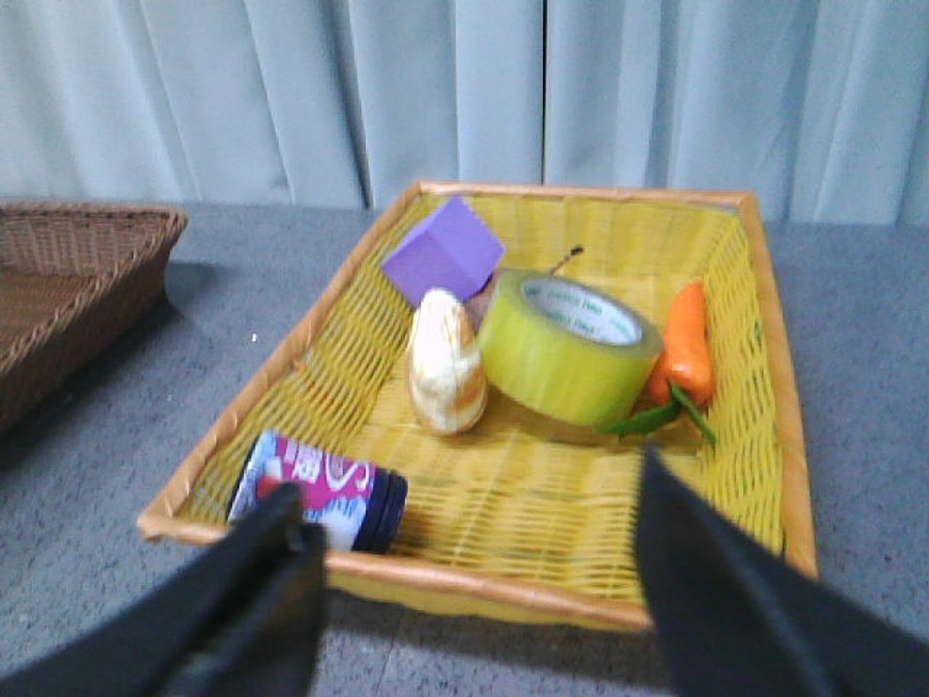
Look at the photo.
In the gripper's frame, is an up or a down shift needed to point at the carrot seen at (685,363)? Down.
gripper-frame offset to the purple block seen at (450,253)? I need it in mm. 13 mm left, 55 mm down and 399 mm forward.
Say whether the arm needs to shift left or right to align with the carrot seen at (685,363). Right.
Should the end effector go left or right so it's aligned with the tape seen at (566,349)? Right.
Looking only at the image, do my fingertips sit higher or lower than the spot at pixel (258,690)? Higher.
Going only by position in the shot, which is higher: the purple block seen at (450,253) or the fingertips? The purple block seen at (450,253).
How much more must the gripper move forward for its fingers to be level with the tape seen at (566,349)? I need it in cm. 27.9 cm.
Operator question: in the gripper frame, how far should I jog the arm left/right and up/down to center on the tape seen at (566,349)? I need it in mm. 56 mm right and 81 mm down.
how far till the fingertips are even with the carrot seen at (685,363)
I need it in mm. 308 mm.
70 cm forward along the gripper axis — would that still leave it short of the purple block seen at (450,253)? No.
